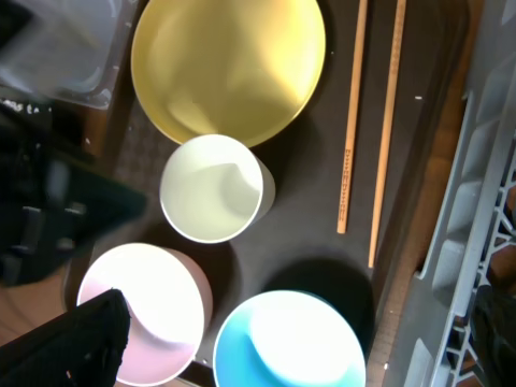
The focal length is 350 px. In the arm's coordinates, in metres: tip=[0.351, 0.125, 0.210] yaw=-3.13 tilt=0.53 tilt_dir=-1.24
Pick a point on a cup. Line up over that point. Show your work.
Cup: pixel (217, 189)
Where the gripper would land: (338, 248)
Error right in the image: about -0.083 m
Error up in the image: about 0.047 m
Image right, in the arm's axes = (cos(yaw), sin(yaw)) = (cos(-3.13), sin(-3.13)) = (-1.000, -0.012)
Image up, in the arm's axes = (-sin(yaw), cos(yaw)) = (0.012, -1.000)
Move = error right * image right + error up * image up = -0.083 * (-1.000, -0.012) + 0.047 * (0.012, -1.000) = (0.084, -0.046) m
New position = tip + move = (0.351, 0.125) + (0.084, -0.046) = (0.435, 0.079) m
Length of the move = sqrt(0.084^2 + (-0.046)^2) = 0.096 m
Lined up already (within 0.02 m)? 0.096 >= 0.02, so no
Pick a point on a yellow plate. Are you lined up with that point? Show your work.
Yellow plate: pixel (227, 58)
Where the gripper would land: (338, 248)
Error right in the image: about -0.104 m
Error up in the image: about 0.177 m
Image right, in the arm's axes = (cos(yaw), sin(yaw)) = (cos(-3.13), sin(-3.13)) = (-1.000, -0.012)
Image up, in the arm's axes = (-sin(yaw), cos(yaw)) = (0.012, -1.000)
Move = error right * image right + error up * image up = -0.104 * (-1.000, -0.012) + 0.177 * (0.012, -1.000) = (0.106, -0.176) m
New position = tip + move = (0.351, 0.125) + (0.106, -0.176) = (0.457, -0.051) m
Length of the move = sqrt(0.106^2 + (-0.176)^2) = 0.205 m
Lined up (within 0.02 m)? 0.205 >= 0.02, so no
